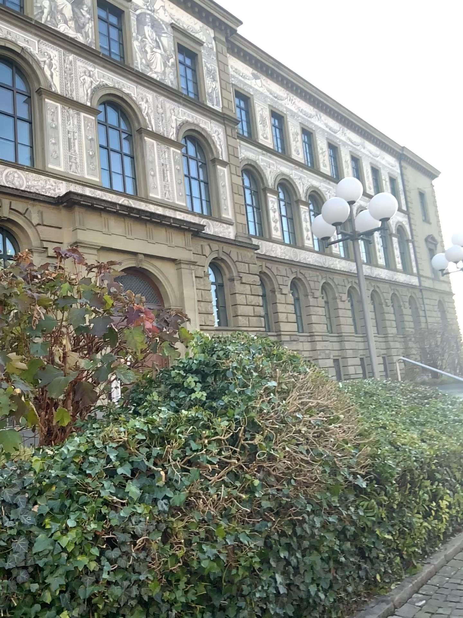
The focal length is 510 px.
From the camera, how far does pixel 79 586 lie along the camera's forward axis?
2.08 metres

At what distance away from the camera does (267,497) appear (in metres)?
3.10

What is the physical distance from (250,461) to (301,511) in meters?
0.48

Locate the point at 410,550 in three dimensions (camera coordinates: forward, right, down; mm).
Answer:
(4062, 1423, 1964)

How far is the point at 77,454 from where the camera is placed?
246 cm

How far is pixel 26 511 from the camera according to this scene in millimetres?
2164

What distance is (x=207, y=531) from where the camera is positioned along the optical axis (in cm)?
261

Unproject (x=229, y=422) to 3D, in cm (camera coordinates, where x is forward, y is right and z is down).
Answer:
(303, -1, 71)

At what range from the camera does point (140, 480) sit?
96.0 inches

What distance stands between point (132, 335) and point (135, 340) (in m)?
0.04

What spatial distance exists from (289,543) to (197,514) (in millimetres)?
799

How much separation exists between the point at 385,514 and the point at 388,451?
539 mm

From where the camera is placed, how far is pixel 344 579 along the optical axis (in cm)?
341

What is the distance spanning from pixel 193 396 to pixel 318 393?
52.5 inches

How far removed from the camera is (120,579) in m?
2.16

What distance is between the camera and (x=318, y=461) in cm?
348

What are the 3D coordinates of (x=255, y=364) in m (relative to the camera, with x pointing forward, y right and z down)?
(3.77, 0.19, 0.46)
